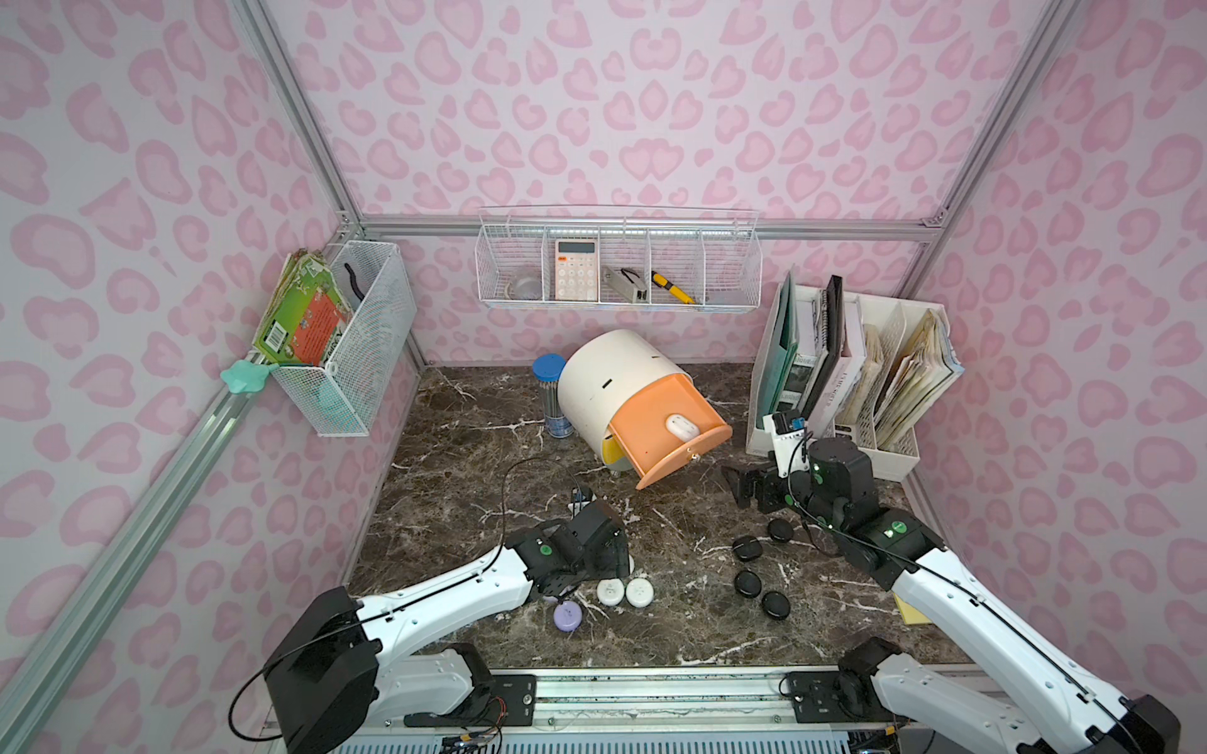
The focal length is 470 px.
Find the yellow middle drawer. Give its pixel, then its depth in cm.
(611, 450), 87.4 cm
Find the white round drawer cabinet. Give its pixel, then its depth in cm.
(600, 371), 93.1 cm
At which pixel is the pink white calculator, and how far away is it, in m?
(576, 276), 0.973 m
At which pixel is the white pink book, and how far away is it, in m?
(839, 385), 0.923 m
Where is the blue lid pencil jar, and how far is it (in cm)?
(547, 367), 94.2 cm
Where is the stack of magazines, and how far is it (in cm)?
(928, 361), 86.2 cm
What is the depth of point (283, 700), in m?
0.43
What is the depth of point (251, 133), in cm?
72.4
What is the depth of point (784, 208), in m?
0.97
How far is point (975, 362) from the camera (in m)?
0.92
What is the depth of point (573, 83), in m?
0.80
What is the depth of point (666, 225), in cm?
96.0
